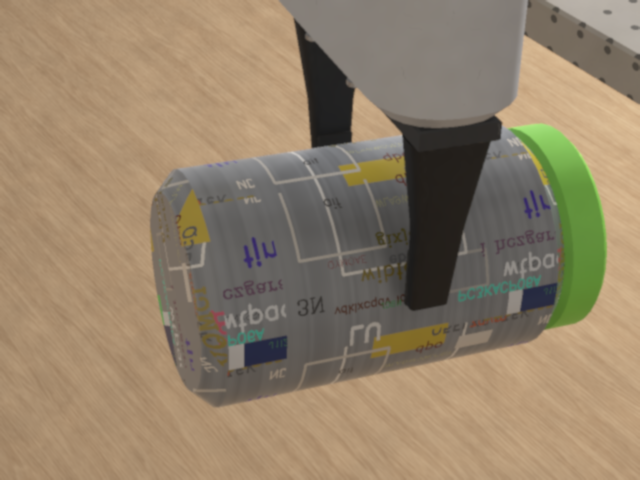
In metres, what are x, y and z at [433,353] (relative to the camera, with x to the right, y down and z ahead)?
(0.035, 0.035, 0.391)

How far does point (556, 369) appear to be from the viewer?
1775 mm

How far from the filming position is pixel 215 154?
215.4cm

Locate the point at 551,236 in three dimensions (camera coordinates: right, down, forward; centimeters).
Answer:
(7.0, -0.1, 38.4)

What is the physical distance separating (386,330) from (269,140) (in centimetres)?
182.4

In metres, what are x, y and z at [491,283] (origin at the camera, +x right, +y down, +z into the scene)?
(0.051, 0.013, 0.380)

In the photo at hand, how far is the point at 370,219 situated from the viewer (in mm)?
369

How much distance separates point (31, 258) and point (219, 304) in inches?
65.11

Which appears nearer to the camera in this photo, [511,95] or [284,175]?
[511,95]

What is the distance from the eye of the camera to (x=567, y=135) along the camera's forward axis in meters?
2.19

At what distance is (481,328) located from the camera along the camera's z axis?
0.39 metres

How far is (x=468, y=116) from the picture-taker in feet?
1.05

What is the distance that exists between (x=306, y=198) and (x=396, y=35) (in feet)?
0.23

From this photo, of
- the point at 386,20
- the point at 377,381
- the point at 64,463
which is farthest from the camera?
the point at 377,381

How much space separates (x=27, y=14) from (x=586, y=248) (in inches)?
88.79

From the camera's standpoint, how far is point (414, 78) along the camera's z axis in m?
0.32

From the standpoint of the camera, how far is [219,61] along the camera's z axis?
2.37 metres

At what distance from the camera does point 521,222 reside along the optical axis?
38.1 centimetres

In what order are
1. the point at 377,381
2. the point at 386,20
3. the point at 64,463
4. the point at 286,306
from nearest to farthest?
the point at 386,20, the point at 286,306, the point at 64,463, the point at 377,381

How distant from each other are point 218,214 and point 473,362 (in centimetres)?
145.7

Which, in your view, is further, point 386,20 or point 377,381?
point 377,381

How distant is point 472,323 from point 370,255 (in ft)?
0.14
